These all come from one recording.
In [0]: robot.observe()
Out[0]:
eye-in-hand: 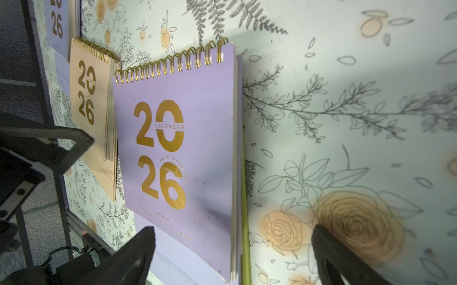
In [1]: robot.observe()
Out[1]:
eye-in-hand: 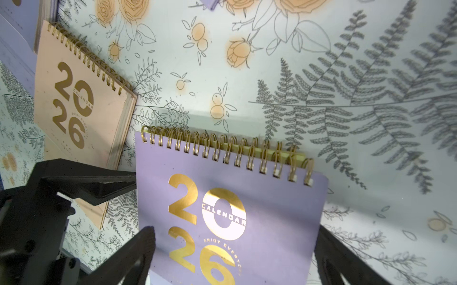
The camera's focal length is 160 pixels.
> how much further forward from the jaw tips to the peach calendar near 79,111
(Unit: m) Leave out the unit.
0.118
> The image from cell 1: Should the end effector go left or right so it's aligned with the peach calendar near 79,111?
left
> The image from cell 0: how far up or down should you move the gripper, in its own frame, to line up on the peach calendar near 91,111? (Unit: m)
0.021 up
